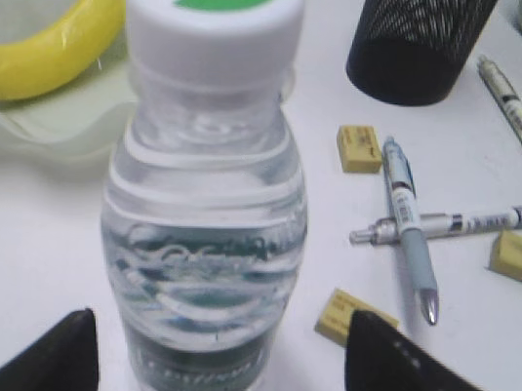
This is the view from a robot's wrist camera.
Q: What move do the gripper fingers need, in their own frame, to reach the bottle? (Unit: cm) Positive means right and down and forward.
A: -0.4, -3.7, 0.1
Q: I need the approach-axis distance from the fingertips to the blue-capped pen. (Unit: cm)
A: 15.1
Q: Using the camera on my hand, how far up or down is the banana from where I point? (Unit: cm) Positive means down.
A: -5.3
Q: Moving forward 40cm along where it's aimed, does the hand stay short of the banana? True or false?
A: False.
